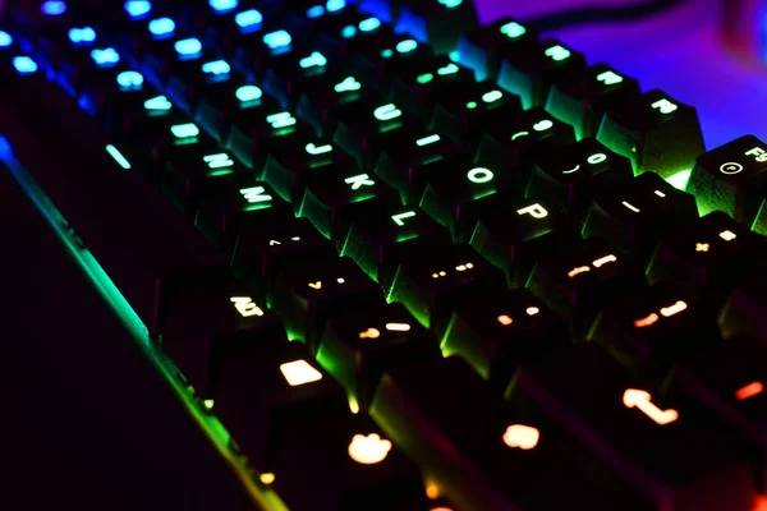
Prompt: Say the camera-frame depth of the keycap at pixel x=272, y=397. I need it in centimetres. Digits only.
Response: 22

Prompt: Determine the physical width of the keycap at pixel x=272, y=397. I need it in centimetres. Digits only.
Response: 2

